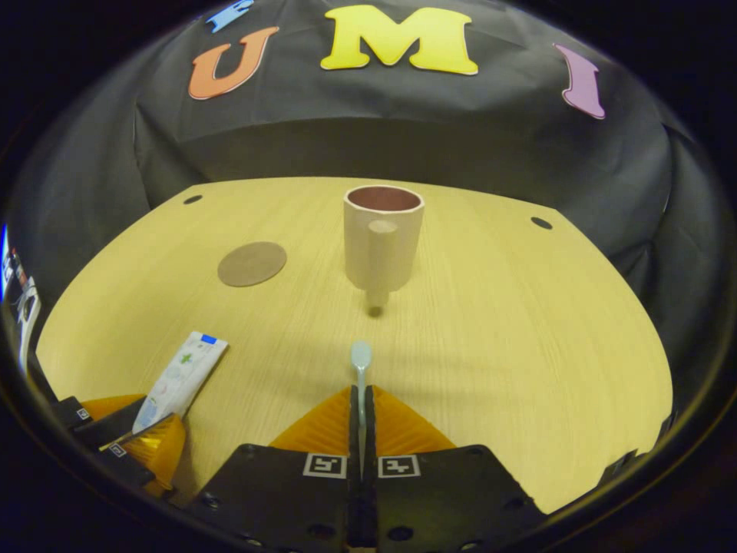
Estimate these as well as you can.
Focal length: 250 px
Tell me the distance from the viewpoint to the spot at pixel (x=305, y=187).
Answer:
20.1 inches
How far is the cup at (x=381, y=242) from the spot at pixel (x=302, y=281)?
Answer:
5.0 inches
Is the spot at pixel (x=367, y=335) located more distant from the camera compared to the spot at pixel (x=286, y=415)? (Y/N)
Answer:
Y
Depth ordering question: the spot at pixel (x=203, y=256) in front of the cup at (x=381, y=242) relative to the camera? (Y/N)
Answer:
N
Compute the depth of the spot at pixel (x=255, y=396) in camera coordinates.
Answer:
6.4 inches
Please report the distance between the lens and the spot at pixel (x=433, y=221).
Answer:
15.9 inches
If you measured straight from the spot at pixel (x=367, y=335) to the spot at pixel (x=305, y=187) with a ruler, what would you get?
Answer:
17.1 inches
